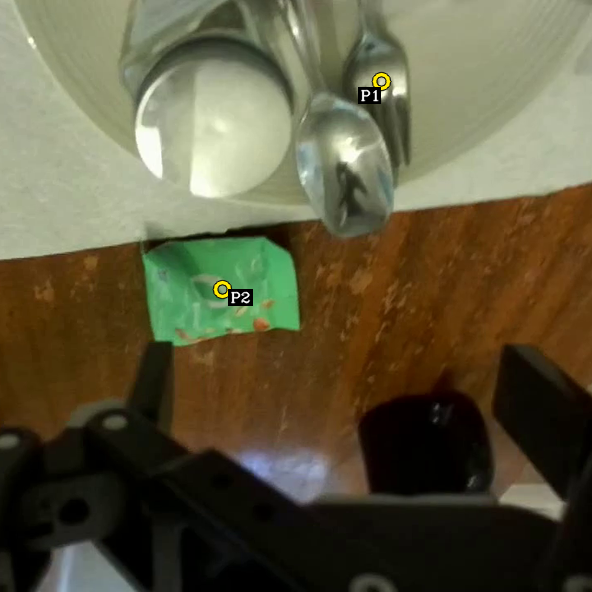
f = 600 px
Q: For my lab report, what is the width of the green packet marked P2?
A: My estimate is 8.2 cm.
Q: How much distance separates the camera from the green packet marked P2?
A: The green packet marked P2 sits about 32.6 cm away.
